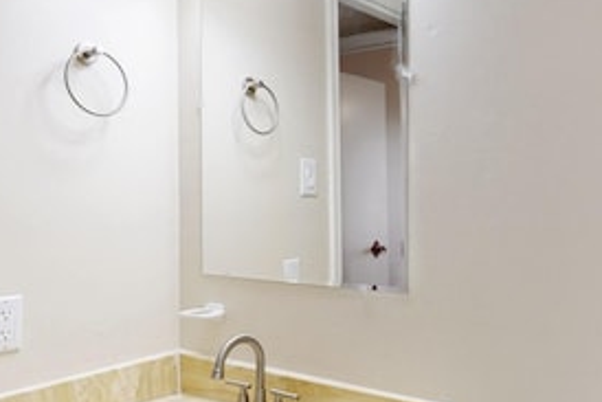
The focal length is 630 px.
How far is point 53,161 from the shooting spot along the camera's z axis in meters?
1.35

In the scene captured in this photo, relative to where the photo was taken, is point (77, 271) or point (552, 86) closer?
point (552, 86)

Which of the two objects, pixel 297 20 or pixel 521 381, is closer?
pixel 521 381

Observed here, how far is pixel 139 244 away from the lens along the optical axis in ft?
5.14

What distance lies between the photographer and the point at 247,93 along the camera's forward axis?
158 cm

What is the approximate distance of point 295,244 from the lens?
1.50 meters

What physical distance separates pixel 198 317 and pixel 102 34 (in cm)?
74

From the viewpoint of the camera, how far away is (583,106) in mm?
1141

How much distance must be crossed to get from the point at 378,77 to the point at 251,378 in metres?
0.76

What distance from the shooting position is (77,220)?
4.60ft

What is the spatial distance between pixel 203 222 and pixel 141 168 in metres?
0.22

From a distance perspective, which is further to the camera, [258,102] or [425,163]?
[258,102]

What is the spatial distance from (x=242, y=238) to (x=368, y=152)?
40 cm

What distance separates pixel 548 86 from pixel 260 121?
2.18 feet

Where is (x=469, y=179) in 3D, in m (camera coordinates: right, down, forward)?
(0.31, -0.04, 1.25)

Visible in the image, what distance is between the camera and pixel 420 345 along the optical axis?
4.30 ft

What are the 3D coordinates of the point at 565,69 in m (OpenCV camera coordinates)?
(0.45, -0.23, 1.16)

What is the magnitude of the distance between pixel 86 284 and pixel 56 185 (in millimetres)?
244

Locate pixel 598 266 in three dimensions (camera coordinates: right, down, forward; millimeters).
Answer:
(491, 110, 1132)

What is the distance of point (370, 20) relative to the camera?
137 cm

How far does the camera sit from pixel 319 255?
4.77 feet
